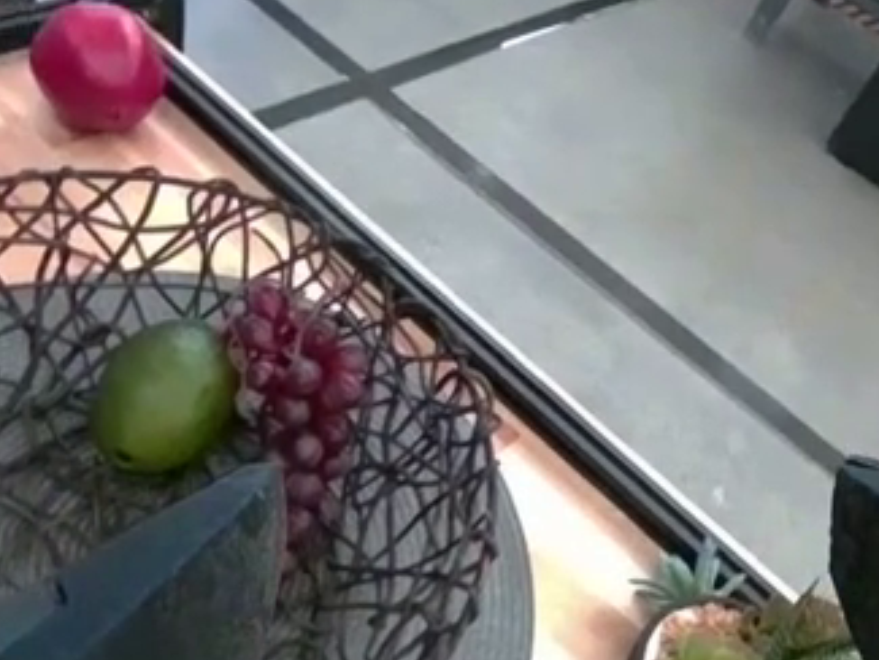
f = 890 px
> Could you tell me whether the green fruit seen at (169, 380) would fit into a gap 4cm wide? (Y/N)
N
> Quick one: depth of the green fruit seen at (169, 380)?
40.1cm
